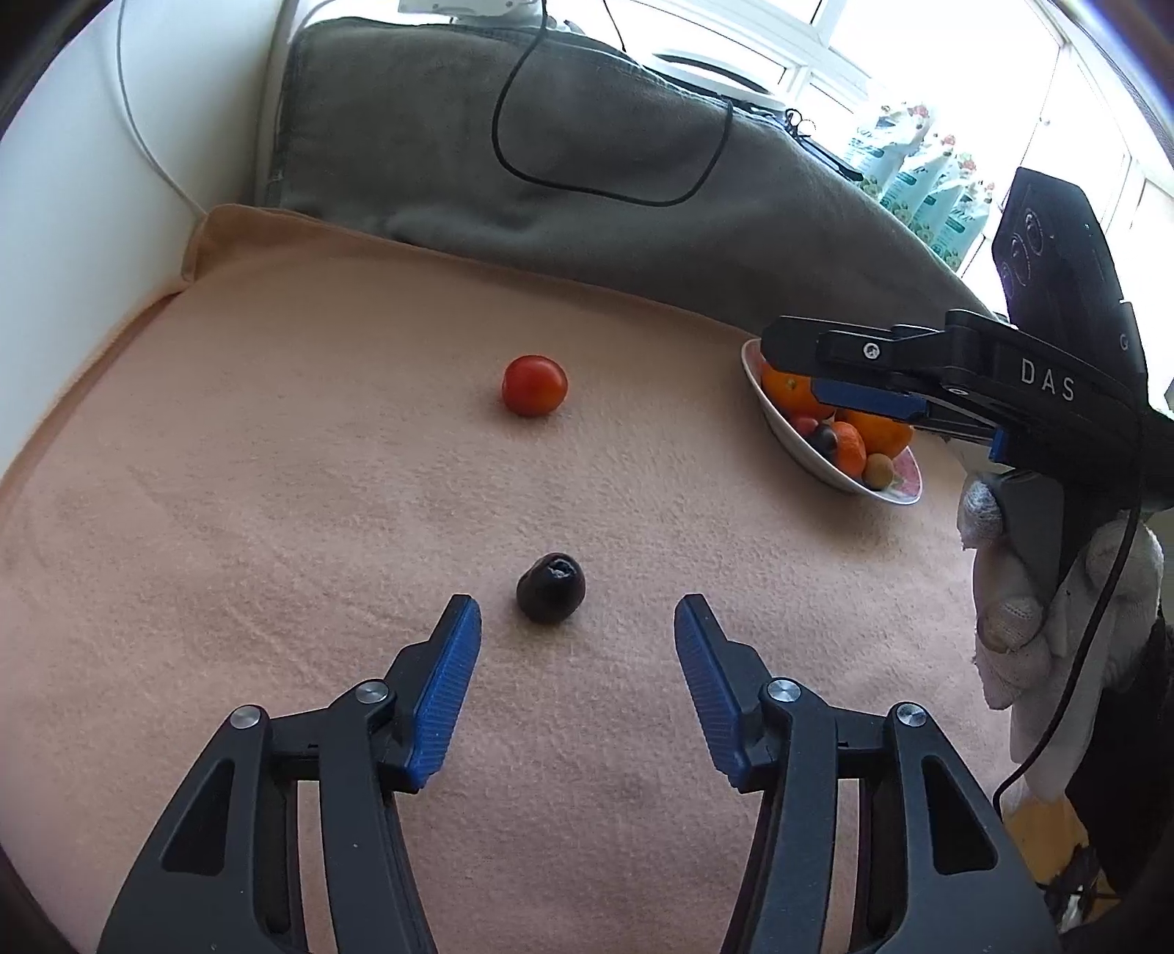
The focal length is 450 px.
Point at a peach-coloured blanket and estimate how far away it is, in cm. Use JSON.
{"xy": [263, 494], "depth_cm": 14.4}
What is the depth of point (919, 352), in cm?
8.9
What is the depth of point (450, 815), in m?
0.098
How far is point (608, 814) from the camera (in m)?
0.111
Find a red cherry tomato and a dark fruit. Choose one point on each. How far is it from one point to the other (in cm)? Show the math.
Red cherry tomato: at (536, 382), depth ≈ 21.5 cm
Dark fruit: at (552, 588), depth ≈ 14.4 cm
Gap in the image plane ≈ 8.5 cm
Depth gap = 21.5 - 14.4 = 7.1 cm
Distance = sqrt(gap in the image plane^2 + depth gap^2) = sqrt(8.5^2 + 7.1^2) = 11.1 cm
